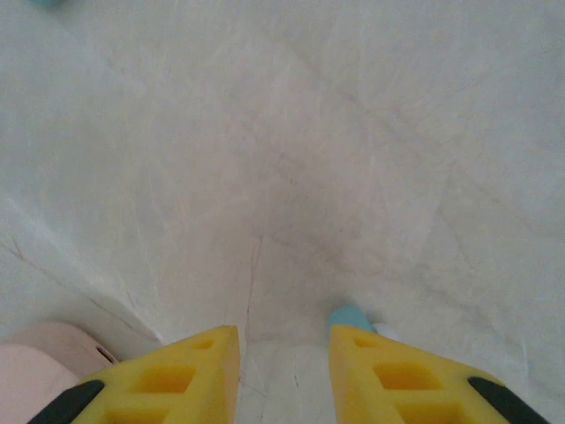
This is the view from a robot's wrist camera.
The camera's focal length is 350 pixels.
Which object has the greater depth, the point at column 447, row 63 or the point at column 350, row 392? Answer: the point at column 447, row 63
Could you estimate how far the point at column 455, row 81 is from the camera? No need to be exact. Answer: 124 millimetres
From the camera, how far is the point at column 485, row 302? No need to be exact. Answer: 134 millimetres
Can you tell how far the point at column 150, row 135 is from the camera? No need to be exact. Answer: 126 millimetres
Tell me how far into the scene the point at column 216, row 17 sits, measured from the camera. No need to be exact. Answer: 121 millimetres
